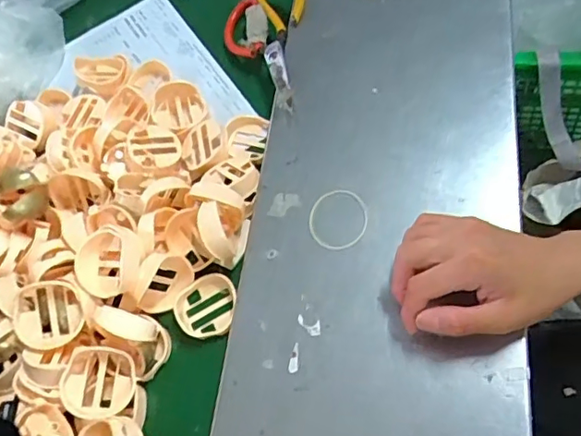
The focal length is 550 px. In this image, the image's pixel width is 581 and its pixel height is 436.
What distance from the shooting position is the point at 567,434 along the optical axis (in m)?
0.467

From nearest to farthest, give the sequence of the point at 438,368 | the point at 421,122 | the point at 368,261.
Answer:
1. the point at 438,368
2. the point at 368,261
3. the point at 421,122

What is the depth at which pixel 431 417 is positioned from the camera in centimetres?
40.2

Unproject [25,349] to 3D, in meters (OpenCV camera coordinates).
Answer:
(-0.220, 0.110, 0.480)

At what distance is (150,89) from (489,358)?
18.78 inches

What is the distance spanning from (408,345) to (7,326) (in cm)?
33.8

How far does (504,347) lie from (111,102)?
480 mm

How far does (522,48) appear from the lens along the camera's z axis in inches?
27.38

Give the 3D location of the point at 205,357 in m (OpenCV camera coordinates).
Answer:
(-0.073, 0.122, 0.490)

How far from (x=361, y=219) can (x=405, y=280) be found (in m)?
0.089

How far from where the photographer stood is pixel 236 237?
1.751ft

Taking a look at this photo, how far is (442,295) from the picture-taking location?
387 mm

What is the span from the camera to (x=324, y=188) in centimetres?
50.5

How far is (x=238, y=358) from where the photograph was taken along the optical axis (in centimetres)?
45.1

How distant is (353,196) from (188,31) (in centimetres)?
33.2

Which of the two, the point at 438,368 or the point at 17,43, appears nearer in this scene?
the point at 438,368

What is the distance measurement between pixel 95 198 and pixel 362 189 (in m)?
0.275

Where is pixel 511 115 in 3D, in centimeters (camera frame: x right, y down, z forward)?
(20.7, -9.6, 49.9)

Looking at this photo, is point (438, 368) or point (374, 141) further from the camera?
point (374, 141)

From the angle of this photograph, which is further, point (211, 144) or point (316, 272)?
point (211, 144)

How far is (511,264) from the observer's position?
1.225 ft

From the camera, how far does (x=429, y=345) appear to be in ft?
1.388

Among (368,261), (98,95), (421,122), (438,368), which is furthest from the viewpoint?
(98,95)
